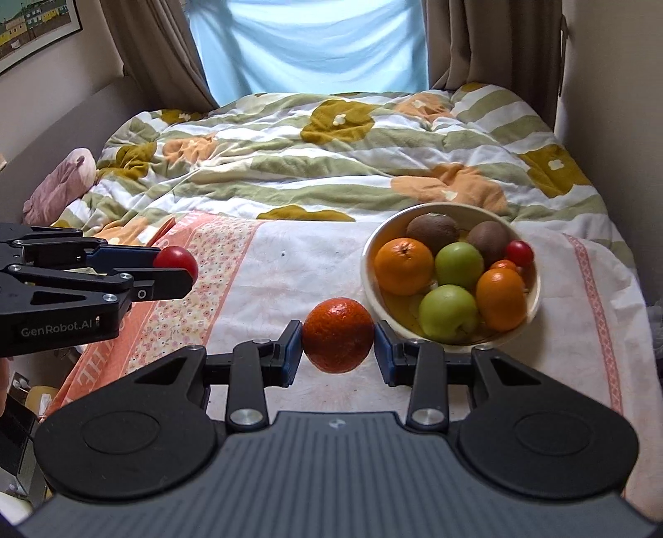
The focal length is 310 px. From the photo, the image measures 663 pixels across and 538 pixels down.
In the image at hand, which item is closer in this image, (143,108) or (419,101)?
(419,101)

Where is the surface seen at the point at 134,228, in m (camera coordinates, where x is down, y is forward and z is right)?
(-0.080, 0.822, -0.630)

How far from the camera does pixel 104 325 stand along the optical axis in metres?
0.101

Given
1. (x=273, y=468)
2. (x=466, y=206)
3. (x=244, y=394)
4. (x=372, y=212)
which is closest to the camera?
(x=273, y=468)

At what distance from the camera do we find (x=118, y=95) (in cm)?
113.9

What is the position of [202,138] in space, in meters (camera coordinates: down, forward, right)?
(-0.453, 1.074, -0.519)

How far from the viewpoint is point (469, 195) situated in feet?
2.194

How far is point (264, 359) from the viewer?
0.326 feet

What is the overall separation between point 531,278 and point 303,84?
4.820ft

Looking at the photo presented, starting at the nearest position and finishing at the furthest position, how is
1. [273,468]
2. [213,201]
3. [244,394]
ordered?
[273,468]
[244,394]
[213,201]

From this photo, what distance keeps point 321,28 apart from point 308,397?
151.4 cm

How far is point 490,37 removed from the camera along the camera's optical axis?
841 millimetres

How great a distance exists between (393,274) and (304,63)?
1.423 metres

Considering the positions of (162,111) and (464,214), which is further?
(162,111)

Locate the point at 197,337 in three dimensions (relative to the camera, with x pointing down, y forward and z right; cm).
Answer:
(9.8, 32.9, -16.3)

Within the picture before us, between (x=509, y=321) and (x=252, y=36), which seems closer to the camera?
(x=509, y=321)

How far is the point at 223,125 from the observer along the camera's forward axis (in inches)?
46.72

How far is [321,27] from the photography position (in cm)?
117.8

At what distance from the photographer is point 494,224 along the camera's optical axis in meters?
0.330

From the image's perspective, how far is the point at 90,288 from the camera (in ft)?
0.358

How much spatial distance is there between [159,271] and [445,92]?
1300 millimetres

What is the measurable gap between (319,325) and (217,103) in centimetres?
166.5

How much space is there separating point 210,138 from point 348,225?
0.904 metres
